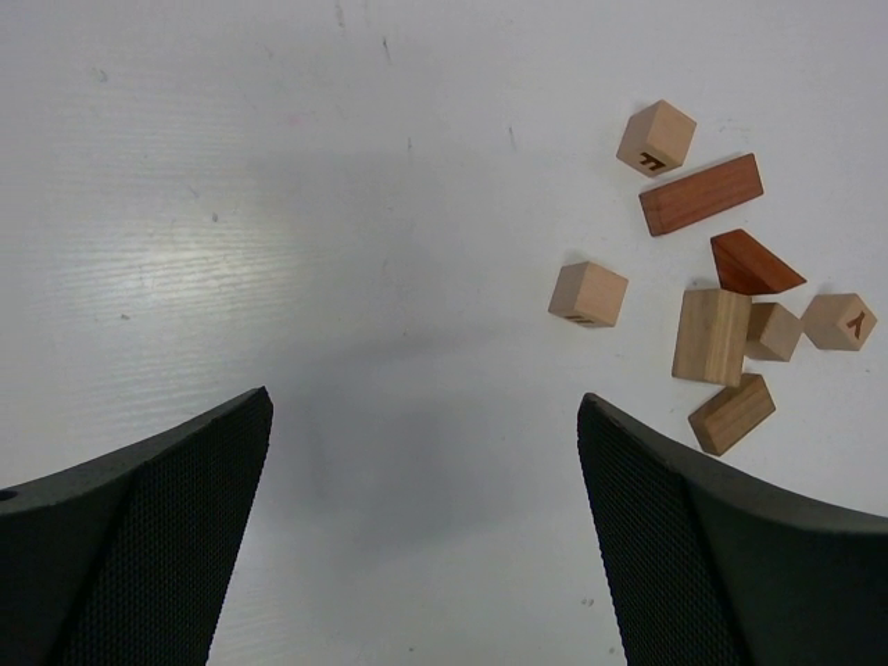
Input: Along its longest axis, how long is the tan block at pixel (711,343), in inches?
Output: 2.3 in
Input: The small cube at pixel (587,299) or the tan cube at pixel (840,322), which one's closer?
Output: the small cube
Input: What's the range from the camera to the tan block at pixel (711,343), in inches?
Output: 13.3 in
